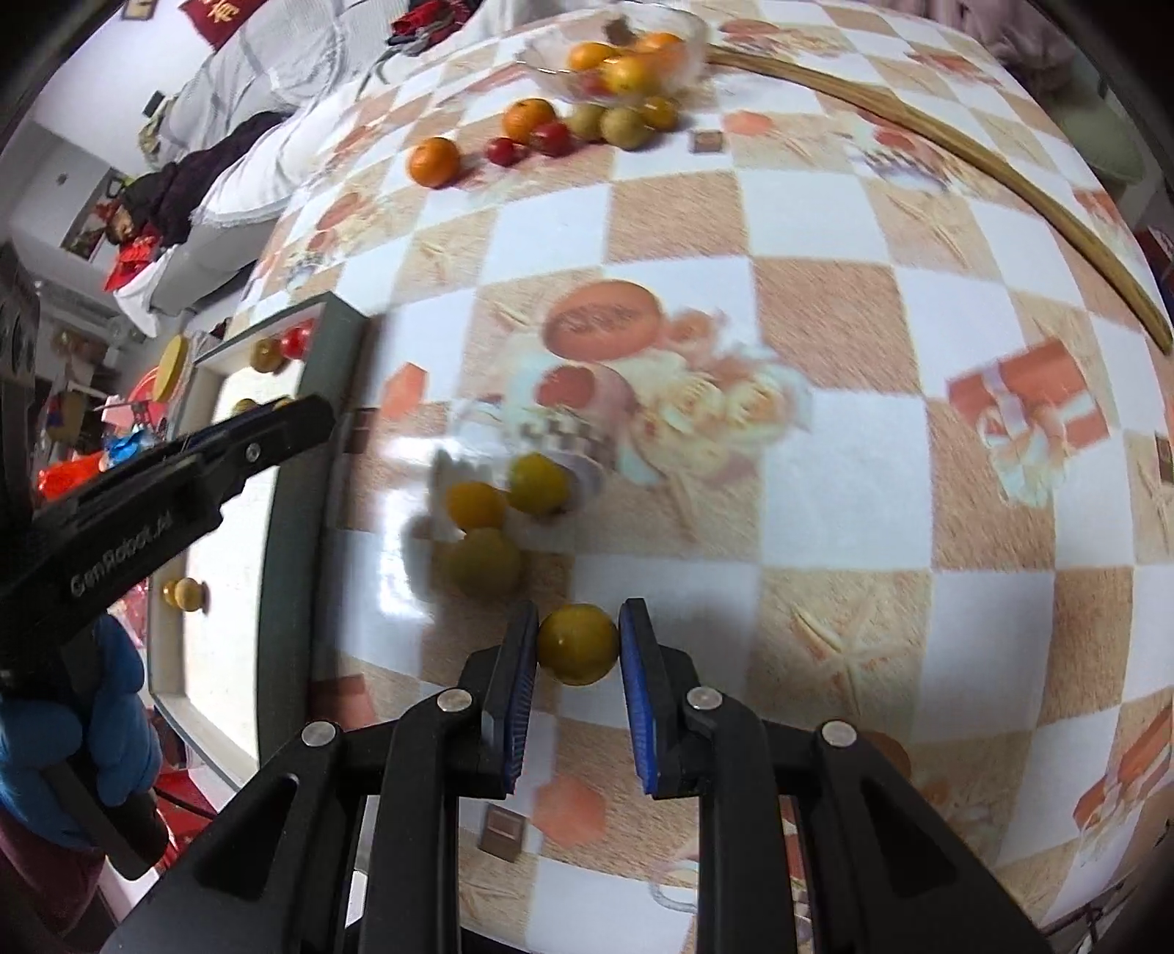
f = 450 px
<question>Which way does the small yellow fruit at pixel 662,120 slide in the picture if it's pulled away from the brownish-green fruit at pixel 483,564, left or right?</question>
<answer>right</answer>
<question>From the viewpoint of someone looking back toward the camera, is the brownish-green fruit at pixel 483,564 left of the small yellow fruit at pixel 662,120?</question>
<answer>no</answer>
